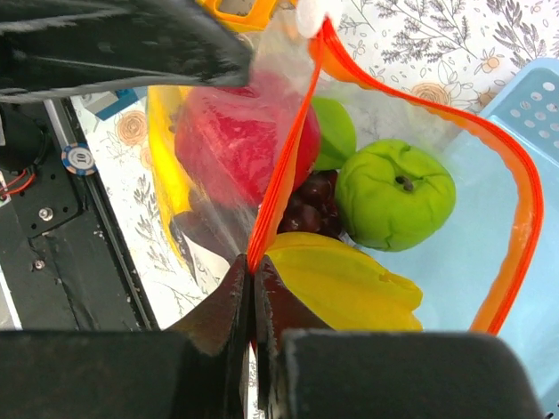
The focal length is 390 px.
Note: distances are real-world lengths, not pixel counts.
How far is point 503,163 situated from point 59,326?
0.47m

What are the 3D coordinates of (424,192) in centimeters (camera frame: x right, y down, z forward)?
(8.0, -0.9, 21.9)

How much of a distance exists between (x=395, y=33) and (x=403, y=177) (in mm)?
237

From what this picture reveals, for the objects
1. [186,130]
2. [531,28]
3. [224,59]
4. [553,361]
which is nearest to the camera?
[224,59]

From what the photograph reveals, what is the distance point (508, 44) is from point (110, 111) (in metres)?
0.41

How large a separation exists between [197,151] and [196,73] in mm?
76

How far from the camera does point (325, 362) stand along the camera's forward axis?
0.03m

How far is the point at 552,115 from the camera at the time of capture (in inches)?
12.76

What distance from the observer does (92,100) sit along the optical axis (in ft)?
1.26

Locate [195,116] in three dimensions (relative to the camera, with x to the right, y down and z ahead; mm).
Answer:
(-41, -44, 183)

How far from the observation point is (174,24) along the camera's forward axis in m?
0.10

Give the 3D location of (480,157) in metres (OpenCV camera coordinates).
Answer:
(0.187, -0.048, 0.372)

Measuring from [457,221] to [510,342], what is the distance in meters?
0.11

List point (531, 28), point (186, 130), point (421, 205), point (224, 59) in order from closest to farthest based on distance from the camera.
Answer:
point (224, 59), point (186, 130), point (421, 205), point (531, 28)

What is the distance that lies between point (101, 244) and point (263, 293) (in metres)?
0.35

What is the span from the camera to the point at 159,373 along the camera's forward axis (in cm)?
3.1

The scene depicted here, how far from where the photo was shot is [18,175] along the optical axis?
39.9 centimetres

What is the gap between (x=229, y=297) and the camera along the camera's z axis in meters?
0.10

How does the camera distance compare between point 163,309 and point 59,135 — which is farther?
point 59,135

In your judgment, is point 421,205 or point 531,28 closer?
point 421,205

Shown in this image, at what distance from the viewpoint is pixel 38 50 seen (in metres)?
0.11

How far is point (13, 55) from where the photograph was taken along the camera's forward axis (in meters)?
0.11

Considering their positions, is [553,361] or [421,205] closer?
[421,205]
